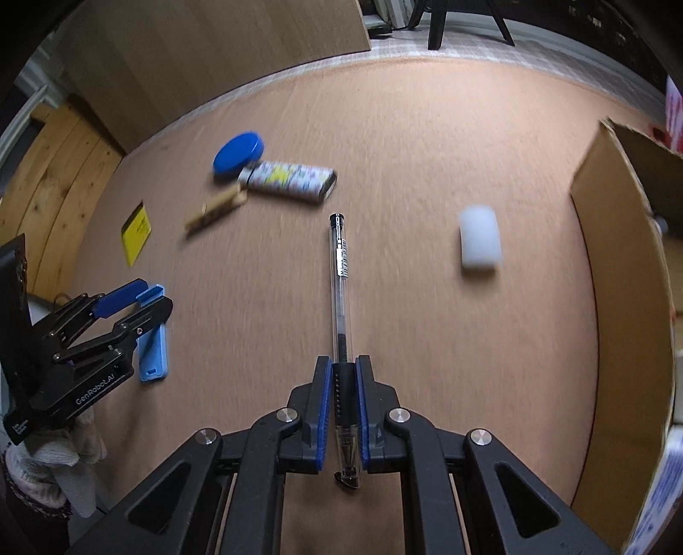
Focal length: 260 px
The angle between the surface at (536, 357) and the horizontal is 0 degrees.
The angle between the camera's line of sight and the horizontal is 64 degrees.
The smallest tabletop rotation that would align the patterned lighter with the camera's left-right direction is 26 degrees.
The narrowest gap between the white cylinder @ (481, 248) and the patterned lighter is 8 cm.
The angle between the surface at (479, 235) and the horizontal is 11 degrees.
